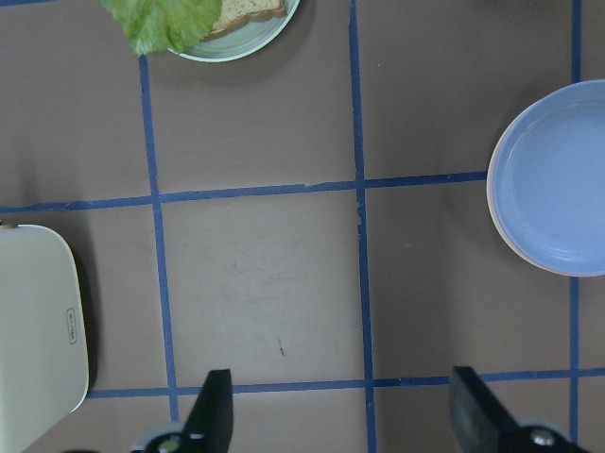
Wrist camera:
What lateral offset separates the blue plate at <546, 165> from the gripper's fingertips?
Approximately 25.3 centimetres right.

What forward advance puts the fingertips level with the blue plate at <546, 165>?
Close to 33.9 centimetres.

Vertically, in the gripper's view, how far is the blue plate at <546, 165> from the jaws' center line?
Move 8.9 centimetres up.

